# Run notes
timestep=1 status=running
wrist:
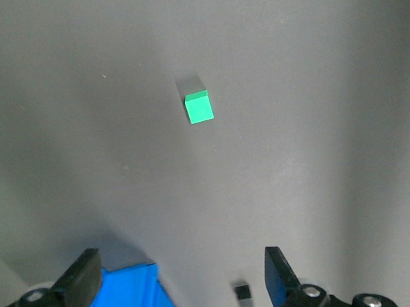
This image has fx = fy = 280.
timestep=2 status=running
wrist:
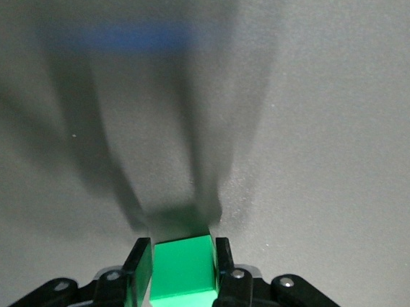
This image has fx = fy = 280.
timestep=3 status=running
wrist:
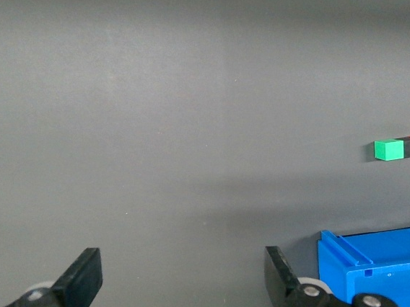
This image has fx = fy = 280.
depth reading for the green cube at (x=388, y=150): 53.2 centimeters
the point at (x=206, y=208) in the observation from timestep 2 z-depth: 14.9 centimeters
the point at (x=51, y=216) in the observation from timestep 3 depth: 55.3 centimeters
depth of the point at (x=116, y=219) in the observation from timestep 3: 56.1 centimeters
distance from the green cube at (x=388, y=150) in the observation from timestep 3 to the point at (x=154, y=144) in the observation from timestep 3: 44.7 centimeters
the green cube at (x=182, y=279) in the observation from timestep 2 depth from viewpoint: 13.8 centimeters
